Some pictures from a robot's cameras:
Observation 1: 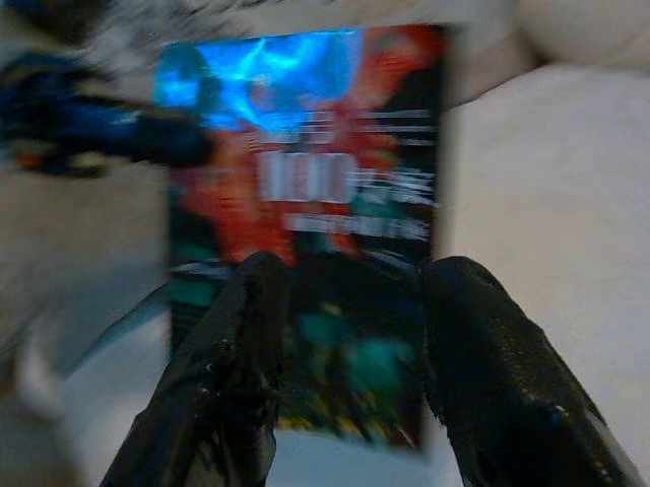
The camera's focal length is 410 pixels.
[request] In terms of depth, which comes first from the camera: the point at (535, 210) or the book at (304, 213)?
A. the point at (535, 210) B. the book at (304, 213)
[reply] B
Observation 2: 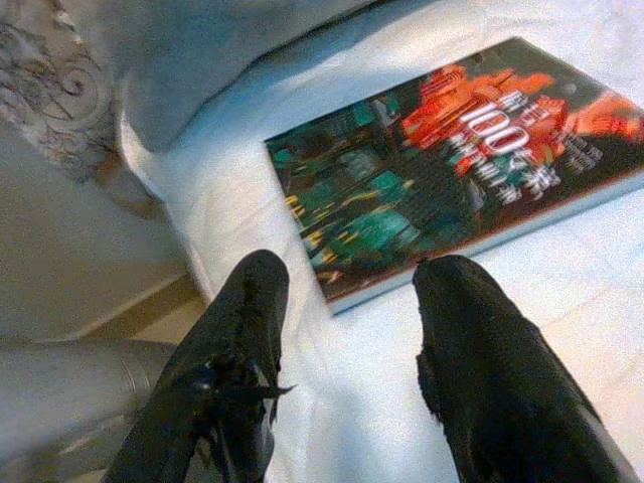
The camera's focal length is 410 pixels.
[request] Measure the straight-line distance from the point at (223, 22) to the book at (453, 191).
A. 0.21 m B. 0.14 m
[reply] A
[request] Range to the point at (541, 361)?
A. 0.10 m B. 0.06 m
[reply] B
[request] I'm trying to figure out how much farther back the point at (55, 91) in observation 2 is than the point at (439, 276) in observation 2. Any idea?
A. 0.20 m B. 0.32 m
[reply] B
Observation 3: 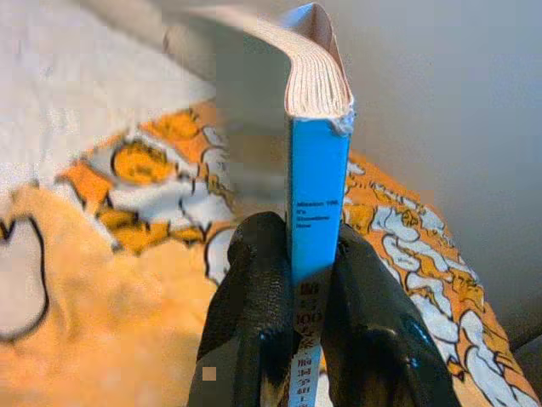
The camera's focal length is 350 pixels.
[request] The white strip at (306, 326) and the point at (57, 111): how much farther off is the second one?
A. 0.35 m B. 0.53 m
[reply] B
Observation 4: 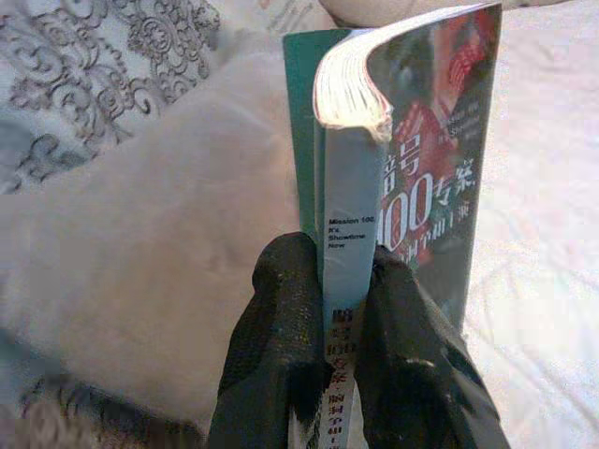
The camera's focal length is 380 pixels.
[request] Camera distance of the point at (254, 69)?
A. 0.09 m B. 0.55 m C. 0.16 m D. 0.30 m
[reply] D
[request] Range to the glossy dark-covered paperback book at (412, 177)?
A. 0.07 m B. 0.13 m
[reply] B
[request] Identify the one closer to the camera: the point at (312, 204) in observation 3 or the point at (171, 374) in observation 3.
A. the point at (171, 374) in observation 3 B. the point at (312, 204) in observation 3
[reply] B
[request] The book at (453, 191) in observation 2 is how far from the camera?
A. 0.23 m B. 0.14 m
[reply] A
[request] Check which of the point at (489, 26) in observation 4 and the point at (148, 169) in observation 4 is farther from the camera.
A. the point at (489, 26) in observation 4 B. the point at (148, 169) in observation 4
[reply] B
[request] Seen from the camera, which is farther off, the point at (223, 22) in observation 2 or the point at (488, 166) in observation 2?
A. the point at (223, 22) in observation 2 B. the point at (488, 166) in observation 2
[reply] A
